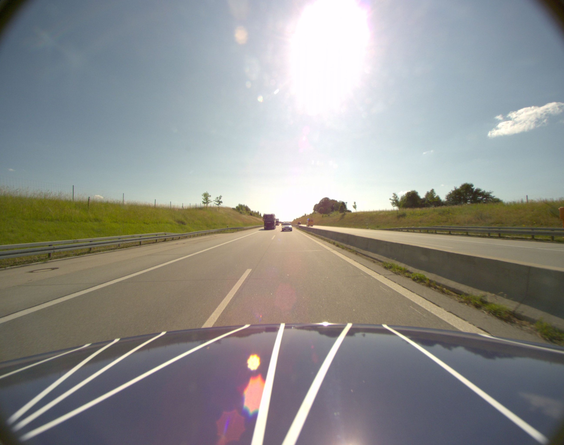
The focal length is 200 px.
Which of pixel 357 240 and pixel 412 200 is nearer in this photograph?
pixel 357 240

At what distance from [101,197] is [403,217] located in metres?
45.5

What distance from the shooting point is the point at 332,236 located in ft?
49.8

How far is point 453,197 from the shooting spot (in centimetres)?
7074

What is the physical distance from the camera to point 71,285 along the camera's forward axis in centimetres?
585

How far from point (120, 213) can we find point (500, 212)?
1530 inches

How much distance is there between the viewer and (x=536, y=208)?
1885 centimetres

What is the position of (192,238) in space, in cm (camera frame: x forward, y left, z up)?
(2347, 1077, -163)

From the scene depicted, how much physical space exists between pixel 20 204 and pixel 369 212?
7167 cm

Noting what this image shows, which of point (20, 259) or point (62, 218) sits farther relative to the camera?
point (62, 218)

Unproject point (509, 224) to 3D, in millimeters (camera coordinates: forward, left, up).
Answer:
(18724, -21422, 13)

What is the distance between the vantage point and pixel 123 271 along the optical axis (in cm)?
756

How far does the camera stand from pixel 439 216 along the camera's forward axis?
29.4 metres

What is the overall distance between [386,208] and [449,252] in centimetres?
5336

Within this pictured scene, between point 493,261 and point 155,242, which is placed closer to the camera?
point 493,261

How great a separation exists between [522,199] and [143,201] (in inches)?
1851

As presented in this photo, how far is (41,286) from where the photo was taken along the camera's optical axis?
5.95 m

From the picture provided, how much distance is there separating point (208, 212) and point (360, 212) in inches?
2100

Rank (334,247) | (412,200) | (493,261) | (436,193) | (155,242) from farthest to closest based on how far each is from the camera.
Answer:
1. (412,200)
2. (436,193)
3. (155,242)
4. (334,247)
5. (493,261)

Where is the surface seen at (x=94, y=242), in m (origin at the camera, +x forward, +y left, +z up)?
(11.79, 11.22, -1.05)

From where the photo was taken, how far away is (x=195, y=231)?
2785 centimetres

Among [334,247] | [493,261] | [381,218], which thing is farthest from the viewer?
[381,218]

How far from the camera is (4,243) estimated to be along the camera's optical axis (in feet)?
31.4
